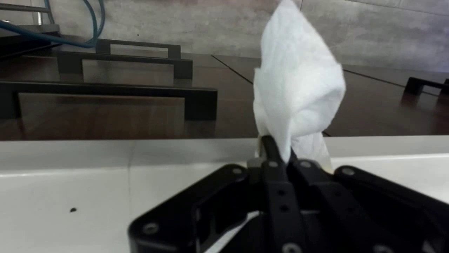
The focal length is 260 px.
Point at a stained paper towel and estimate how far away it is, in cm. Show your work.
Pixel: (300, 87)
Edge pixels: (254, 75), (344, 91)
Size in pixels = √((344 − 254)² + (91 − 75)²) = 91 px
Physical size ≈ 5.5 cm
Distance = focal length × physical size / size in pixels = 260 × 5.5 / 91 = 15.7 cm
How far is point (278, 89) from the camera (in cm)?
14.7
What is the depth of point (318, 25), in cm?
104.5
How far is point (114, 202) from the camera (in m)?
0.16
